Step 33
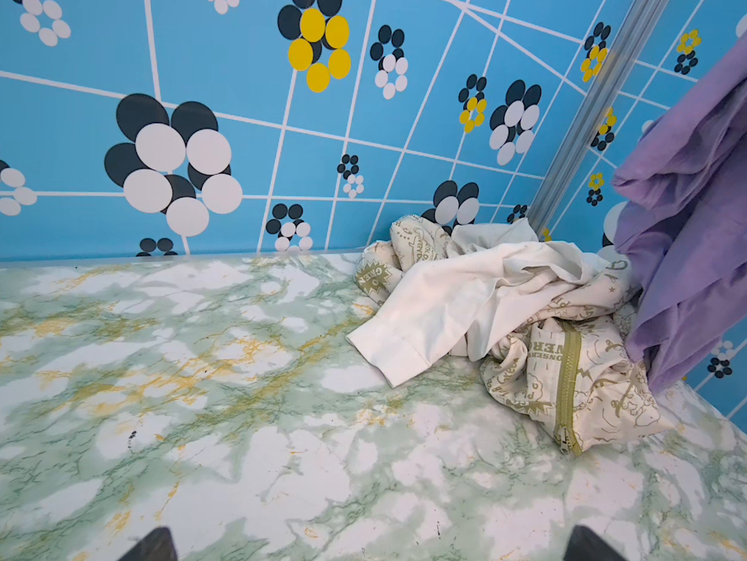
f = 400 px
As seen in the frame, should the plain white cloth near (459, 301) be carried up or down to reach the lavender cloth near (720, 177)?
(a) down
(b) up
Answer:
(b) up
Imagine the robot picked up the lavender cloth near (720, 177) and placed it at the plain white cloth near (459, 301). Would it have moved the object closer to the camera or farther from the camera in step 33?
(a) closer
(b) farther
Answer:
(b) farther
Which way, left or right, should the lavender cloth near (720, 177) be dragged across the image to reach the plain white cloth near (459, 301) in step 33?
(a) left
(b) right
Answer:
(a) left
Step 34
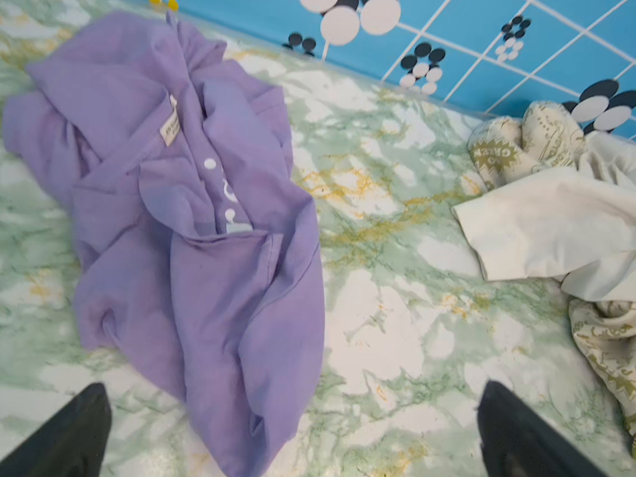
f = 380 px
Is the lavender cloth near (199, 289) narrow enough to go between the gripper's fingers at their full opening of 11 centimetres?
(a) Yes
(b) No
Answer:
(b) No
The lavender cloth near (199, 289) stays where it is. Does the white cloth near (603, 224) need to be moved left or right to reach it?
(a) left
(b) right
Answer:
(a) left
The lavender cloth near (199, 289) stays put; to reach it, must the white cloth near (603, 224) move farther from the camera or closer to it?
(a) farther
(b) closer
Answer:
(b) closer
